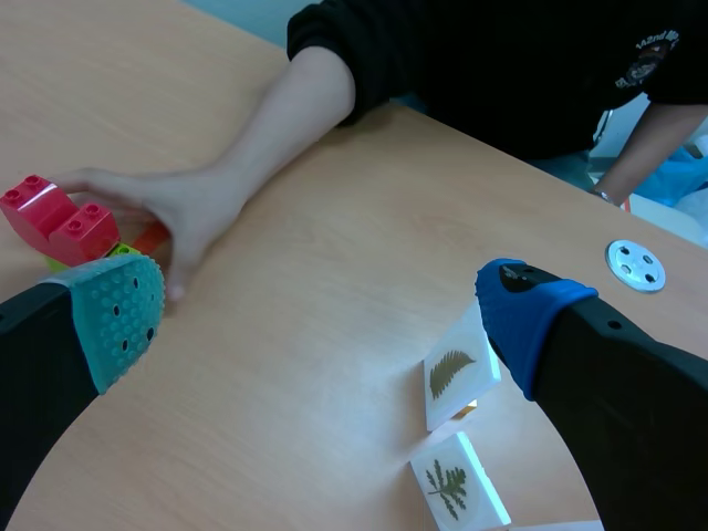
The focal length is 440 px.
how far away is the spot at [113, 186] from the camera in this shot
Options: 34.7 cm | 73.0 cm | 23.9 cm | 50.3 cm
34.7 cm
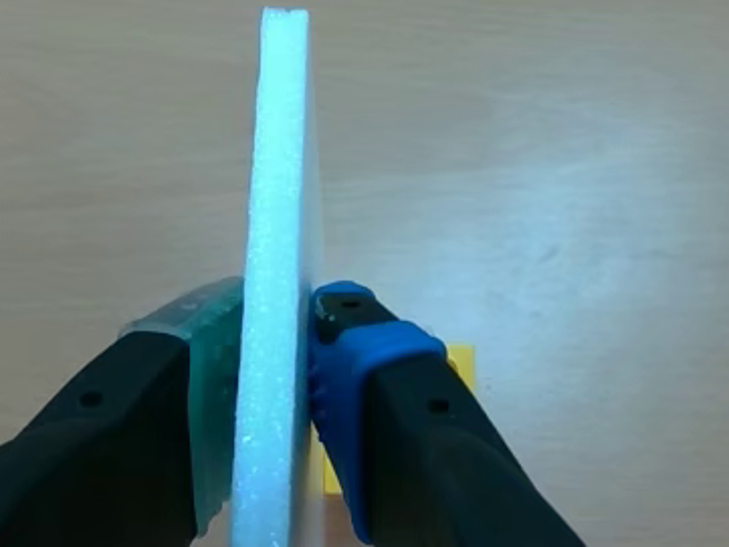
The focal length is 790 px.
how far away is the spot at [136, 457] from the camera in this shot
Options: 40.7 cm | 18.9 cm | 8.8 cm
8.8 cm
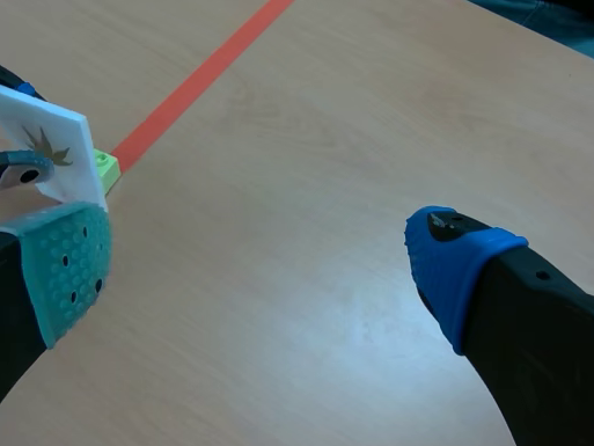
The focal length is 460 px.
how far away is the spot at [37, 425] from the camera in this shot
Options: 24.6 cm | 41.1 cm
24.6 cm
